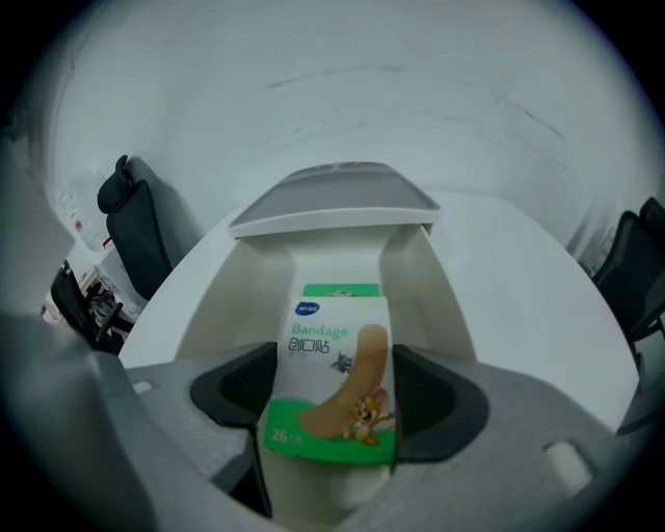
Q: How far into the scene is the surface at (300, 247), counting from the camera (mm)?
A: 180 mm
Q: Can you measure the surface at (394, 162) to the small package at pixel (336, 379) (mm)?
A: 457 mm
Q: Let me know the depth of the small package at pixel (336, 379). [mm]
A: 75 mm
